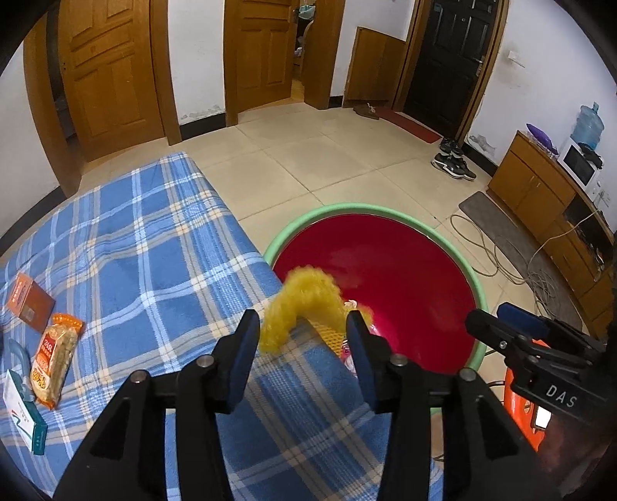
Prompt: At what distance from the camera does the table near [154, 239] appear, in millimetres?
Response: 204 mm

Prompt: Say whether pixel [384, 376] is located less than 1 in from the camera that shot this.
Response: No

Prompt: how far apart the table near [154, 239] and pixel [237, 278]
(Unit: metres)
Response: 0.103 m

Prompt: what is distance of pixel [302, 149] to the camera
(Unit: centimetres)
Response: 137.8 cm

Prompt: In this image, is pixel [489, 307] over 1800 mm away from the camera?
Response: No

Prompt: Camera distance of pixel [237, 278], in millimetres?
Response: 189 mm

